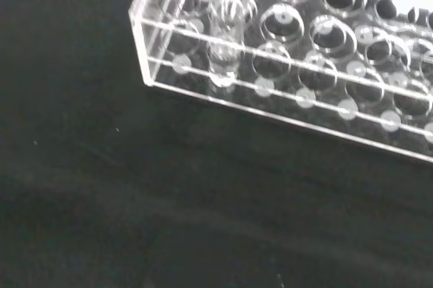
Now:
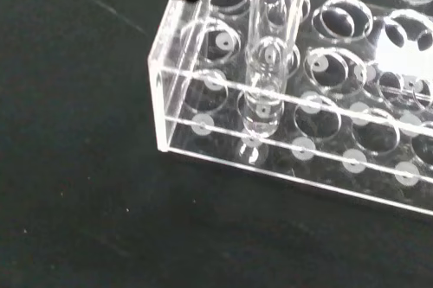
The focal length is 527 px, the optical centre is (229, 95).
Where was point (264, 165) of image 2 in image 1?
[232, 99]
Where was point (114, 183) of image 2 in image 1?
[108, 108]
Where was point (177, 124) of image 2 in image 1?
[160, 64]
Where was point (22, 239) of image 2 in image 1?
[33, 148]
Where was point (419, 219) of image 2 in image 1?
[355, 147]
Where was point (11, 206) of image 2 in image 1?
[24, 122]
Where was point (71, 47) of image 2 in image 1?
out of view
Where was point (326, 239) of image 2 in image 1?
[278, 159]
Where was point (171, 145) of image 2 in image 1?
[156, 81]
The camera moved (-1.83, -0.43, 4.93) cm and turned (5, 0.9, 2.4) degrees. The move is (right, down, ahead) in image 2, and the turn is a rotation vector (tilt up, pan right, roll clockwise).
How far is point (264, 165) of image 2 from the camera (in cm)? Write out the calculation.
In image 1: (232, 99)
Lens distortion: small
With the camera's turn undone = (232, 99) rotated by (-5, -0.9, -2.4) degrees = (225, 145)
Parallax in x = 225 - 264 = -39 px
Pixels from centre = 225 - 229 = -4 px
Depth = (focal length · move right - pixels from centre · move ahead) / parallax = (527 · (-1.83) - (-4) · 4.93) / (-39) = (-964.41 - (-19.72)) / (-39) = -944.69 / (-39) = 24.2 cm
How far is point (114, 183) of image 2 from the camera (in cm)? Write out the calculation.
In image 1: (108, 108)
Lens distortion: small
With the camera's turn undone = (108, 108) rotated by (-5, -0.9, -2.4) degrees = (100, 160)
Parallax in y = 160 - 183 = -23 px
Pixels from centre = 160 - 95 = 65 px
Depth = (focal length · move down - pixels from centre · move ahead) / parallax = (527 · (-0.43) - 65 · 4.93) / (-23) = (-226.61 - 320.45) / (-23) = -547.06 / (-23) = 23.8 cm
